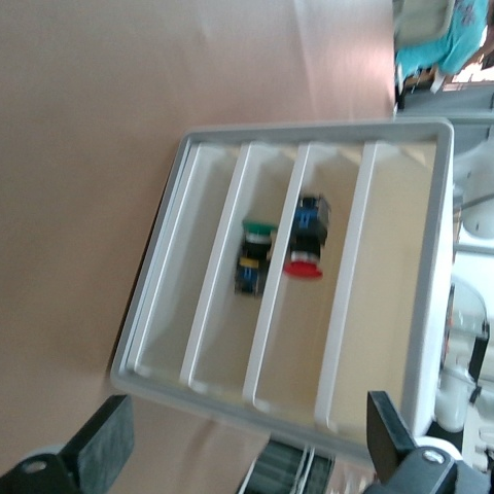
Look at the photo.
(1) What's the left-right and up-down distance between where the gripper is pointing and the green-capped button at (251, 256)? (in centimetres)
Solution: left: 1.7, then up: 3.4
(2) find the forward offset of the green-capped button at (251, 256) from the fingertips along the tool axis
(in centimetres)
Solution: 26.3
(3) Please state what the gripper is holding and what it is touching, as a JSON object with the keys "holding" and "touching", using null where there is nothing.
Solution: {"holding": null, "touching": null}
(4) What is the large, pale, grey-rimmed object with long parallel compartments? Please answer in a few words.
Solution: A divided tray
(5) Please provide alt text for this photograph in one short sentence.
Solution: A robot gripper is positioned near a divided tray containing one green-capped and one red-capped push button.
